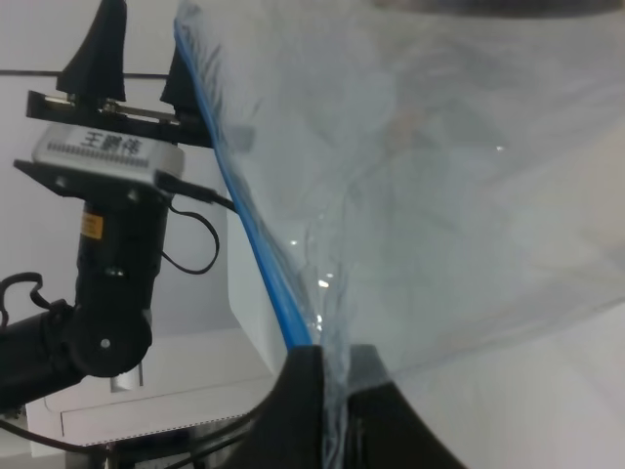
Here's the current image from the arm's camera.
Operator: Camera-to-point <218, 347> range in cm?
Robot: The distance between the lens and point <218, 347> is 93.7 cm.
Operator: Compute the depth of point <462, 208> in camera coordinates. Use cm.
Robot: The distance between the lens and point <462, 208> is 31.6 cm.
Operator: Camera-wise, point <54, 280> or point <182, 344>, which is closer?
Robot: Of point <54, 280> and point <182, 344>, nearest the camera position is point <54, 280>.
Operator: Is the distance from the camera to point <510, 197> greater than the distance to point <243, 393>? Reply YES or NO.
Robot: NO.
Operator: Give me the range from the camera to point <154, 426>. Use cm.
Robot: The camera sees point <154, 426> at a depth of 93.0 cm.
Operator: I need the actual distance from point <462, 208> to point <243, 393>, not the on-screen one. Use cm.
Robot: The direct distance between point <462, 208> and point <243, 393> works out to 73.9 cm.
